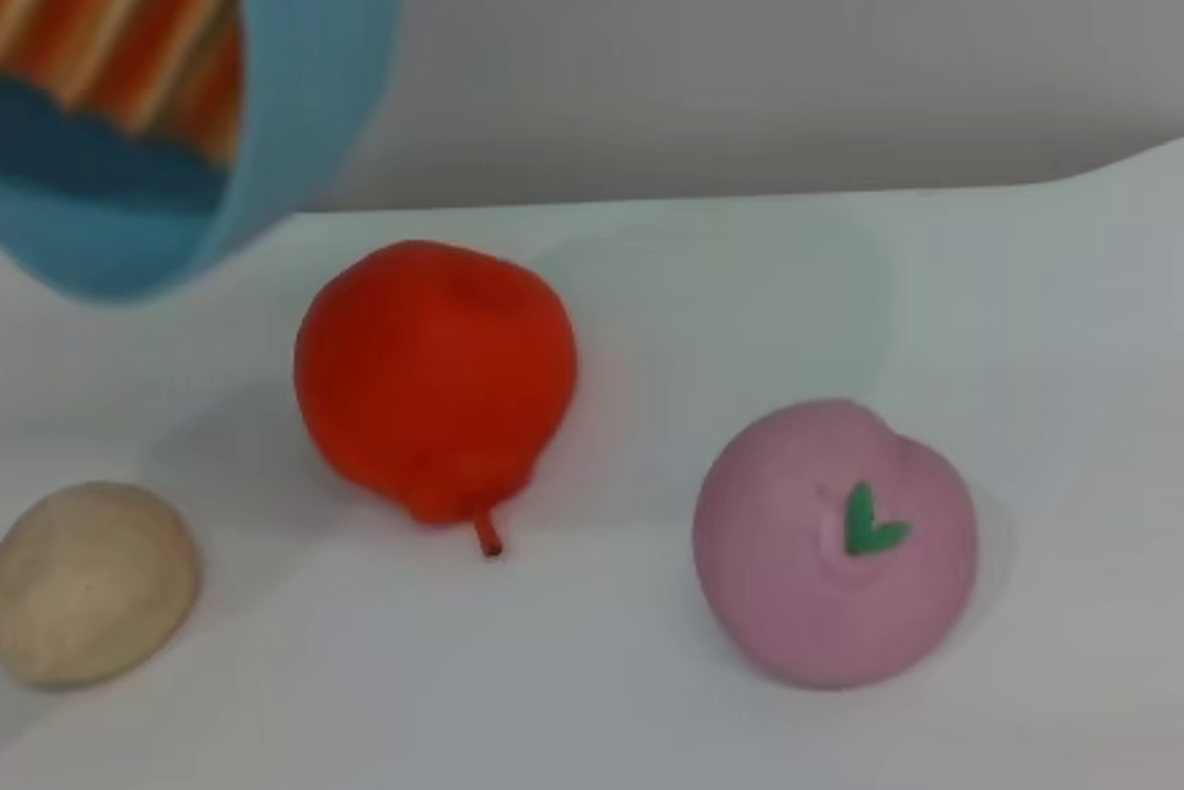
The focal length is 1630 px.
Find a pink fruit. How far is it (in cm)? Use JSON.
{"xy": [837, 527], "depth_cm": 37.6}
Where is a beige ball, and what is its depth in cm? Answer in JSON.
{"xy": [93, 570], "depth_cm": 46.4}
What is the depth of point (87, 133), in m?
0.407
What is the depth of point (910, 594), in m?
0.374
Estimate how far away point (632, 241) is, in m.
0.571
